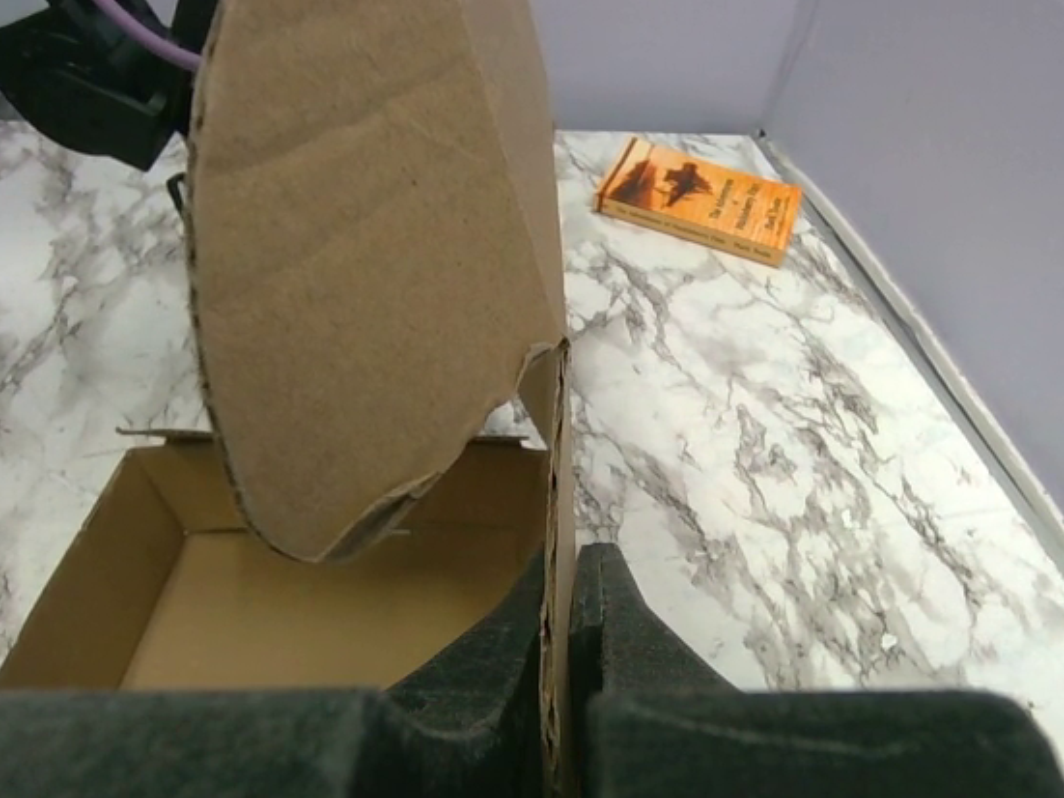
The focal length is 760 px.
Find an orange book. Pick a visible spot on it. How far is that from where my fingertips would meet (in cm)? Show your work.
Where the fingertips would meet: at (577, 555), depth ≈ 14.9 cm
Orange book: at (661, 188), depth ≈ 68.7 cm
Ahead = object depth − fingertip depth = 68.7 − 14.9 = 53.8 cm
Right of the fingertips ≈ 5.2 cm
Down from the fingertips ≈ -26.5 cm
Straight-line distance = √(ahead² + right² + down²) = √(53.8² + 5.2² + (-26.5)²) = 60.2 cm
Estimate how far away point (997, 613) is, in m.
0.459
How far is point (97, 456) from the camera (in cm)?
43.6
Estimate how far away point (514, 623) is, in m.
0.101
